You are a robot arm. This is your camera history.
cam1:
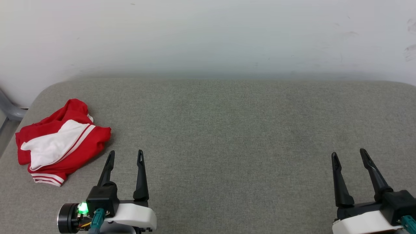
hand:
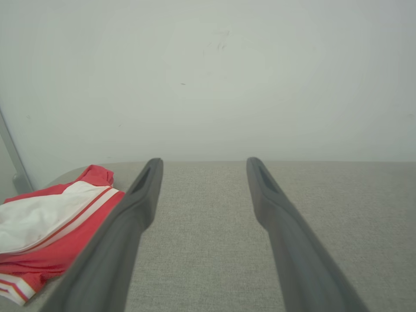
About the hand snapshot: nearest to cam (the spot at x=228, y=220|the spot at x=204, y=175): the spot at x=228, y=220
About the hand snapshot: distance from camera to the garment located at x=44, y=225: 258 mm
